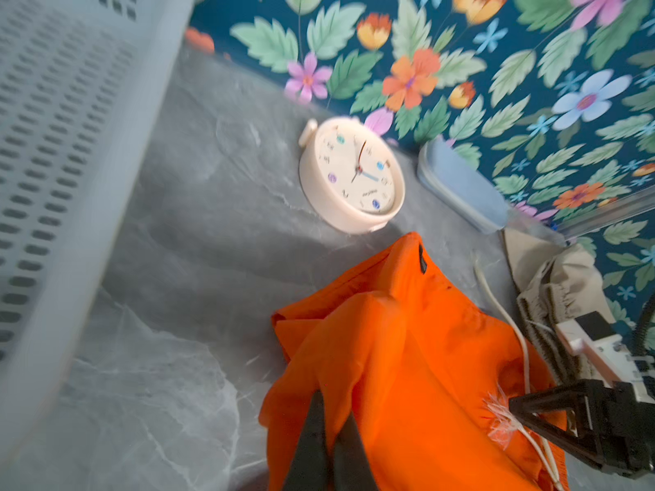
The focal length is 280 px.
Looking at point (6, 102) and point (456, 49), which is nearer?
point (6, 102)

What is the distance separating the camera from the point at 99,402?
0.164 m

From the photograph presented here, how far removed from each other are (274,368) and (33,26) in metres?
0.314

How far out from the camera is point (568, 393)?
27.0 centimetres

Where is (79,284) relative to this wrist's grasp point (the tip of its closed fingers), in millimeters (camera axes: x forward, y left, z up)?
(9, 92, 38)

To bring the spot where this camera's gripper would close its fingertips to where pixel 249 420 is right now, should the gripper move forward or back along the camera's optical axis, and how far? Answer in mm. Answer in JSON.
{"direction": "forward", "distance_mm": 104}

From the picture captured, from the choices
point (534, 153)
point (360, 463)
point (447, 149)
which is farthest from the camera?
point (534, 153)

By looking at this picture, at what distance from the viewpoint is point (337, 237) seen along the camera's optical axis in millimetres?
301

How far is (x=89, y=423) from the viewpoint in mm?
159

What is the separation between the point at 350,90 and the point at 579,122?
36.4 centimetres

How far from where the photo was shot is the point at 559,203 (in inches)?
23.33

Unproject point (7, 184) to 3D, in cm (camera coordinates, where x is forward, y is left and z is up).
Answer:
(17.9, 20.4, 3.7)

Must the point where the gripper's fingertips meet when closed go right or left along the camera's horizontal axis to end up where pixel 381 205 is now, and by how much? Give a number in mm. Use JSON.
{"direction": "right", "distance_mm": 60}

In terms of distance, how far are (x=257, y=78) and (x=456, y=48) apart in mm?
245

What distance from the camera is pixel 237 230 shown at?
24.7cm

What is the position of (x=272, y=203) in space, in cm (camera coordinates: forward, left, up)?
(27.7, 5.5, 3.9)

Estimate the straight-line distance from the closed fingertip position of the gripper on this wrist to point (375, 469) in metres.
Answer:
0.070

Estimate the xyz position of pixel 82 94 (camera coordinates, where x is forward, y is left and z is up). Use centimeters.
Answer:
(22.3, 19.5, 11.3)

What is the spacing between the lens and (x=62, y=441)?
0.152 meters

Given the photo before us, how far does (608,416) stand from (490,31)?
38.8cm

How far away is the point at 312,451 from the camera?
66 millimetres

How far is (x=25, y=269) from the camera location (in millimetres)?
170

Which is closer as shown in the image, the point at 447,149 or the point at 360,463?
the point at 360,463

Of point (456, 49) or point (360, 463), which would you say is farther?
point (456, 49)

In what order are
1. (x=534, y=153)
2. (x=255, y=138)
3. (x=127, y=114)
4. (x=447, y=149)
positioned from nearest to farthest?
(x=127, y=114) → (x=255, y=138) → (x=447, y=149) → (x=534, y=153)

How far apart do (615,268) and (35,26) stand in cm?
98.3

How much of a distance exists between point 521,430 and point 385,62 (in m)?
0.439
